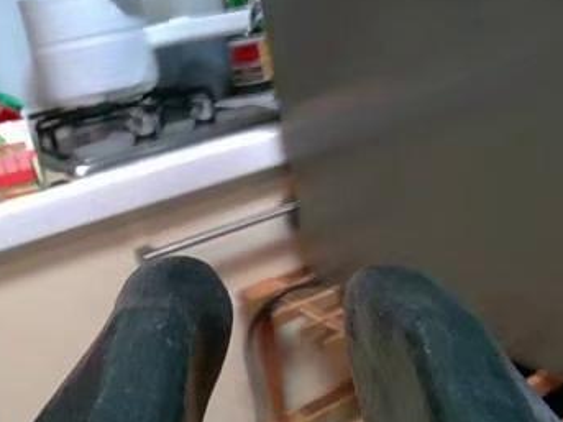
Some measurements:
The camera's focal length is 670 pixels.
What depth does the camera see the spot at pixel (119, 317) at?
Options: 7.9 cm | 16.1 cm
7.9 cm
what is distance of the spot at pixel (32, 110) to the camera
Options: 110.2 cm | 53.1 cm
110.2 cm
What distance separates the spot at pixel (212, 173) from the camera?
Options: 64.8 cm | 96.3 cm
64.8 cm
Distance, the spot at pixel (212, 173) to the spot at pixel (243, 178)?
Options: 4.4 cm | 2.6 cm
4.4 cm
